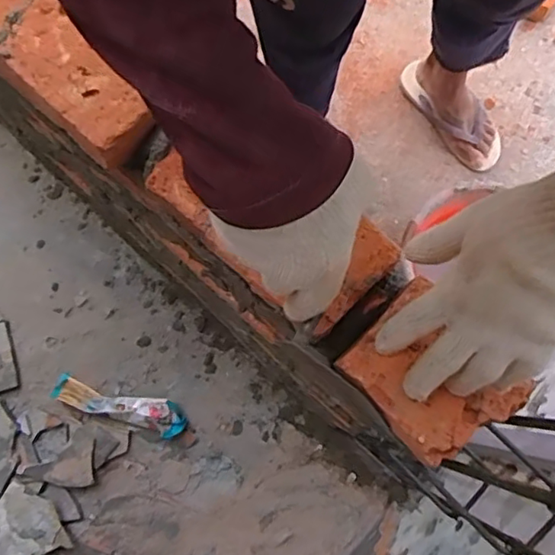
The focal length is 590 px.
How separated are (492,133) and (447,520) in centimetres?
73.5

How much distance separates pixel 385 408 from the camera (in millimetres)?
445

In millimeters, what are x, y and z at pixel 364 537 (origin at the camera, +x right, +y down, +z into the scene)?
(143, 429, 987)

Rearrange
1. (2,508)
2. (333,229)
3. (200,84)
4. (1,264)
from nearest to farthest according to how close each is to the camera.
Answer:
1. (200,84)
2. (333,229)
3. (2,508)
4. (1,264)

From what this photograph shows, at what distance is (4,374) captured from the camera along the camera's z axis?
1028 millimetres

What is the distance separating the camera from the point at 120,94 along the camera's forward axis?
0.487 meters

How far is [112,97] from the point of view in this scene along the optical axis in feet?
1.596

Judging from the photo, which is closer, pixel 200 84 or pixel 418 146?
pixel 200 84

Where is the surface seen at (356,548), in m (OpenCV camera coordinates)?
(0.130, 0.446, 0.982)

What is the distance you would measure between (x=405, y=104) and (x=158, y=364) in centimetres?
69.6

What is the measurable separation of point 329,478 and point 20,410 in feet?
1.797

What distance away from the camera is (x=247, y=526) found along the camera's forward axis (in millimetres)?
1001

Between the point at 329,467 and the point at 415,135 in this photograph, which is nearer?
the point at 329,467

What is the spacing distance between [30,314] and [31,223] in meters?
0.171

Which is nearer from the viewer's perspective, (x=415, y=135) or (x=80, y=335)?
(x=80, y=335)

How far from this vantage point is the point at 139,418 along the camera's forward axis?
39.82 inches

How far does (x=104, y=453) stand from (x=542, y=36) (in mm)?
1184

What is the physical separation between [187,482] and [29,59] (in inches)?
29.58

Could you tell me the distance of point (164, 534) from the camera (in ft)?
3.241

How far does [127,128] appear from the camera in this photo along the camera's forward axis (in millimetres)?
485

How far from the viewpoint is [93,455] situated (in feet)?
3.260

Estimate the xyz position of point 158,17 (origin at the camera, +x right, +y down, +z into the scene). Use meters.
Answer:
(-0.052, -0.113, 0.257)

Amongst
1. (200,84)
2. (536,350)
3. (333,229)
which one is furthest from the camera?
(536,350)
